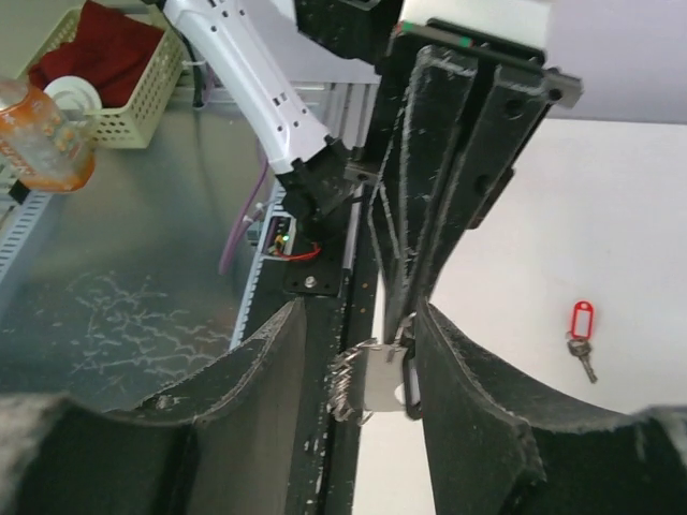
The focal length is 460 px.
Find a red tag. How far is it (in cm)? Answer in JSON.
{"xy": [583, 311], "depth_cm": 54.4}
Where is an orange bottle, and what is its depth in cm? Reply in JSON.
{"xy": [14, 117], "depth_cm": 56.8}
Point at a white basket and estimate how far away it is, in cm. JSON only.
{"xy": [125, 126], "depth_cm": 68.3}
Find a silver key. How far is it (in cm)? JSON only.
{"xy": [580, 348], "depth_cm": 52.7}
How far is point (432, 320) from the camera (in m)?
0.12
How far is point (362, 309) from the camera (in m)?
0.57
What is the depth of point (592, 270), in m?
0.58
